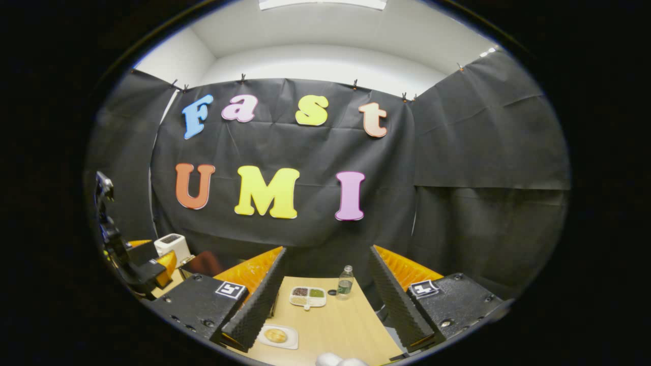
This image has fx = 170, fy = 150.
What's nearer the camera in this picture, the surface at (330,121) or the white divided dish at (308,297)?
The white divided dish at (308,297), by the look of it.
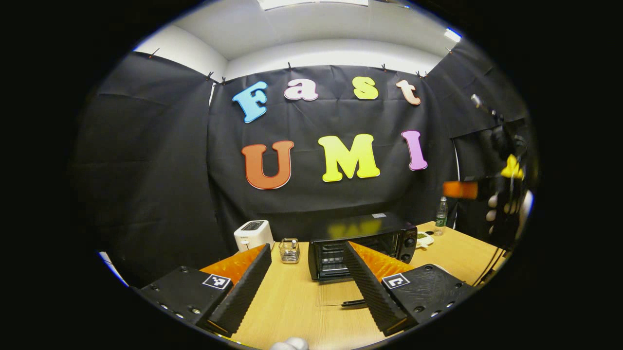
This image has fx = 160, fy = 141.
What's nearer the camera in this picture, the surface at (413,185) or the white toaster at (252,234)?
The white toaster at (252,234), by the look of it.
